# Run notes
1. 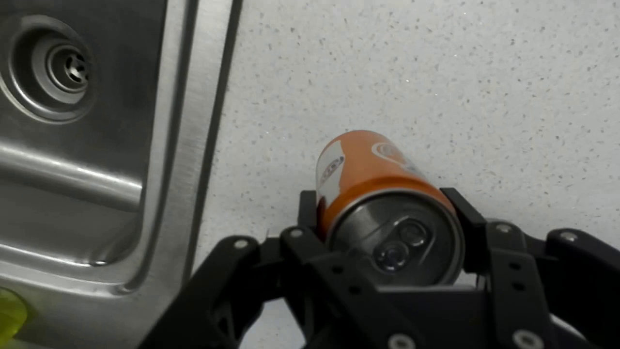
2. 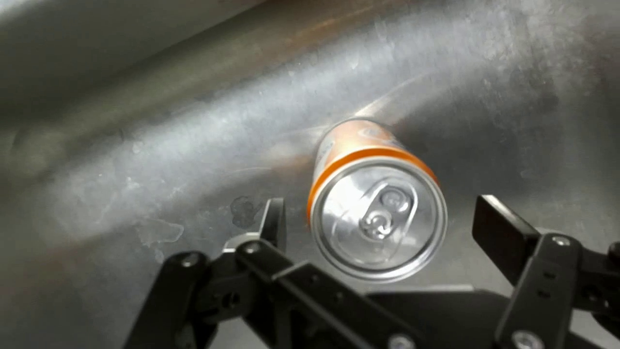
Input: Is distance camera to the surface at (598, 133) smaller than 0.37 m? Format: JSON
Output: {"value": true}
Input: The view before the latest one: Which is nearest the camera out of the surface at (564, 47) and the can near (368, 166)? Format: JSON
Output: {"value": "can near (368, 166)"}
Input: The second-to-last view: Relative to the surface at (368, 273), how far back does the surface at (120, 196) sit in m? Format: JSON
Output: {"value_m": 0.261}
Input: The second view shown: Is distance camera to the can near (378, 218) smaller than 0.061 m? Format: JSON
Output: {"value": false}
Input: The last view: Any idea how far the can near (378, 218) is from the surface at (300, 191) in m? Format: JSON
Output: {"value_m": 0.104}
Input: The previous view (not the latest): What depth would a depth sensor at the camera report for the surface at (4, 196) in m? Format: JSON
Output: {"value_m": 0.377}
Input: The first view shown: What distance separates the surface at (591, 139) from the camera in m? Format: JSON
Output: {"value_m": 0.265}
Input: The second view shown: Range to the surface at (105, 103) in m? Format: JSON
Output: {"value_m": 0.226}
